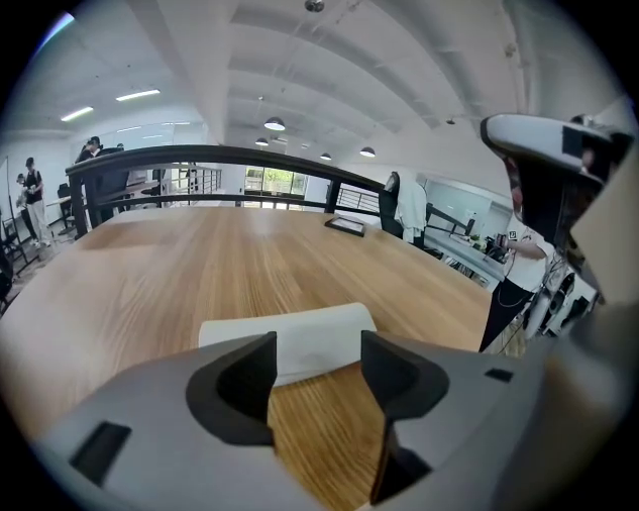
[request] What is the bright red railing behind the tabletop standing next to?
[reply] The railing is black, not red.
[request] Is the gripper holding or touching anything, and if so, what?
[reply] The gripper's open jaws are at a white, flat, sheet-like item on the wooden surface, but they don't appear to be clamped on it.
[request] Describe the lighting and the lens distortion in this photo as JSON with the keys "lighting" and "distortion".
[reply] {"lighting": "bright indoor", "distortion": "strong fisheye"}
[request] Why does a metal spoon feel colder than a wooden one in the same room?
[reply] Metal conducts heat away from your hand faster than wood does.
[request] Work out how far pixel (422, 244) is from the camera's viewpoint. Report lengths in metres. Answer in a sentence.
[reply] Its depth is about 1.019 m.
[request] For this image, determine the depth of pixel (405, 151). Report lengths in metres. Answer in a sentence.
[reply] Pixel (405, 151) sits about 4.073 m away.
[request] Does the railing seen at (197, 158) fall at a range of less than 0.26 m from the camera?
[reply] No.
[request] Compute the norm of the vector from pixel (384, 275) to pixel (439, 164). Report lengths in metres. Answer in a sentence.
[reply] The distance is about 5.345 m.
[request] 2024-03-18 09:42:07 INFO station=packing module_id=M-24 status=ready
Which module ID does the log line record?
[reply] M-24
